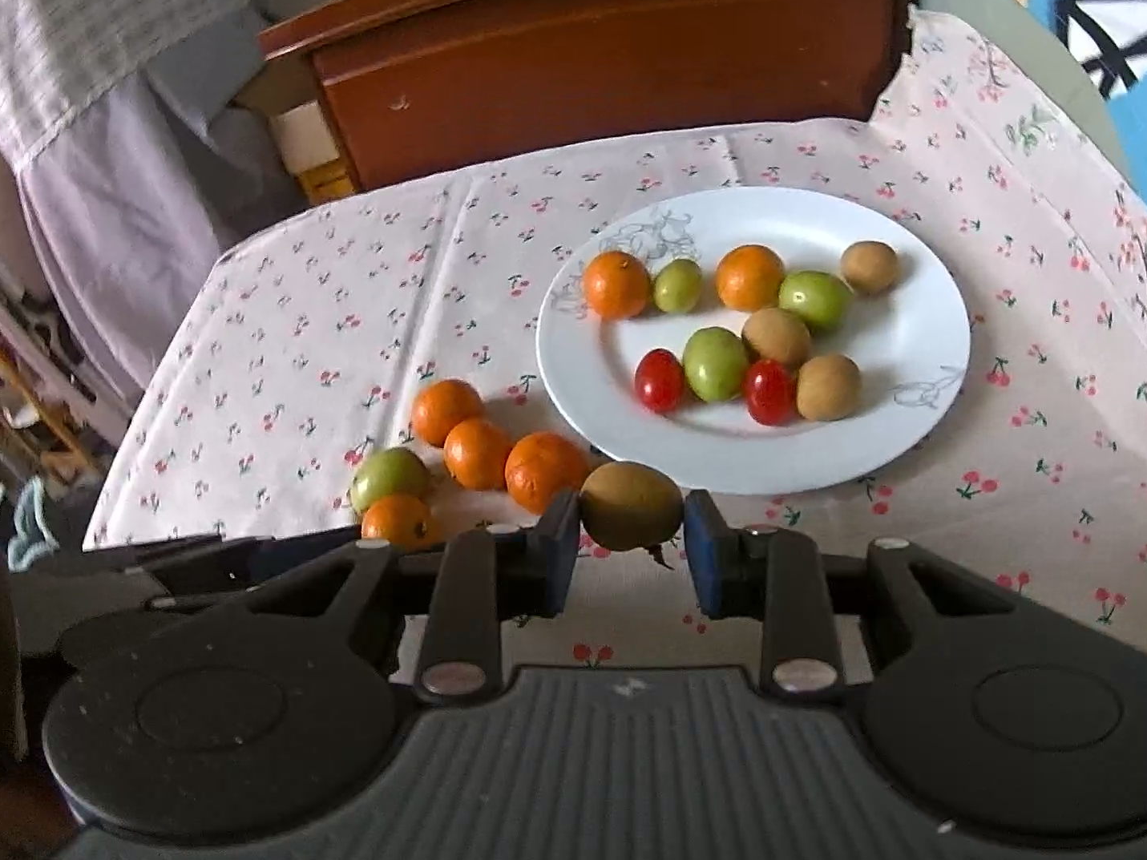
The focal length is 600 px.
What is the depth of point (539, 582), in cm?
9.3
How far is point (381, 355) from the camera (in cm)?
32.0
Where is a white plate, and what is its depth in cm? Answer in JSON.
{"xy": [910, 339], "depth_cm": 25.6}
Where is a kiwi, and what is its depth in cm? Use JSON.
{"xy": [629, 505], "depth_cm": 13.2}
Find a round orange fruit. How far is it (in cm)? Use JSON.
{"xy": [545, 466], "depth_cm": 22.2}
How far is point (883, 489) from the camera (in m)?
0.22
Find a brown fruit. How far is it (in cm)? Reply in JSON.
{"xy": [870, 266], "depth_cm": 27.1}
